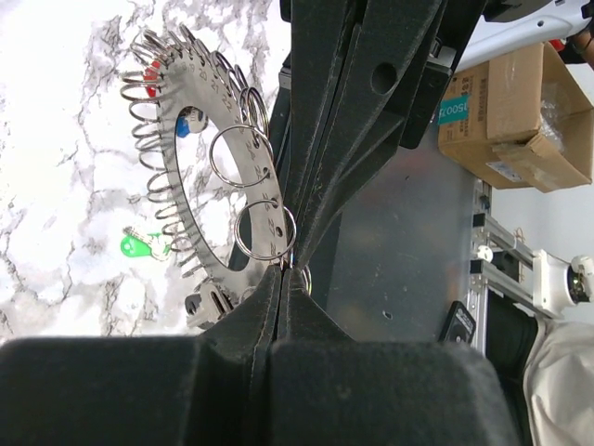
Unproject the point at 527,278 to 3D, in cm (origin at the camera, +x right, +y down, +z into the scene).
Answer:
(59.6, 13.3, 94.0)

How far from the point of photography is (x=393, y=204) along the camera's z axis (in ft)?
2.12

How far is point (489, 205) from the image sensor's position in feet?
2.90

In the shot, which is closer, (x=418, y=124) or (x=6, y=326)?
(x=418, y=124)

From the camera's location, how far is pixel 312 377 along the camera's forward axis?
0.102 feet

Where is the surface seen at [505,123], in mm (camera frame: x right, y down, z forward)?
(368, -186, 645)

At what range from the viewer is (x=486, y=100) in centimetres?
68.3

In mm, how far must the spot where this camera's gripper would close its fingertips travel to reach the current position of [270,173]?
42

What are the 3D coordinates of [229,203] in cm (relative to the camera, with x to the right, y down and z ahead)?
(-8.5, -3.0, 44.5)

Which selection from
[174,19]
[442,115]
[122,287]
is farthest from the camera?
[442,115]

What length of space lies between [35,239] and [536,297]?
102.5cm

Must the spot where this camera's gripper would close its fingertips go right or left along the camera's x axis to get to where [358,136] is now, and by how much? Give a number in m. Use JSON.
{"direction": "right", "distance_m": 0.027}

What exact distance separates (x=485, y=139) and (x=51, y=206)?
68.5cm

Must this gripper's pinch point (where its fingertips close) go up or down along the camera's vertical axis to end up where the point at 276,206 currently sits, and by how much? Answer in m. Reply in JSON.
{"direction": "up", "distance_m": 0.027}

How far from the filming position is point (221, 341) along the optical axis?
0.243 feet

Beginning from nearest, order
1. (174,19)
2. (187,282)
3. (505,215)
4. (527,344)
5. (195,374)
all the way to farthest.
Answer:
(195,374)
(187,282)
(174,19)
(527,344)
(505,215)

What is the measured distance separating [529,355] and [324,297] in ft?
2.31

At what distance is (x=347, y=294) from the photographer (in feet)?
1.79

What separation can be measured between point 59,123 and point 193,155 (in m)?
0.13

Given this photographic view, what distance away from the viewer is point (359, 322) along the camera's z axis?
21.75 inches

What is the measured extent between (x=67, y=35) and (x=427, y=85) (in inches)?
14.88

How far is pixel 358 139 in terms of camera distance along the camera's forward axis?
0.13 metres

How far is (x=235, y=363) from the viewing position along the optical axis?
4.3 centimetres

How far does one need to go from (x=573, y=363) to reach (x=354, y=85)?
3.270 feet

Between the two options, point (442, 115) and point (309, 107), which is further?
point (442, 115)

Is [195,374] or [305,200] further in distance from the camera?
[305,200]

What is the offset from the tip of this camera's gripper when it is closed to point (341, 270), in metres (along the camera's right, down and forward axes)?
(0.068, 0.046, 0.394)
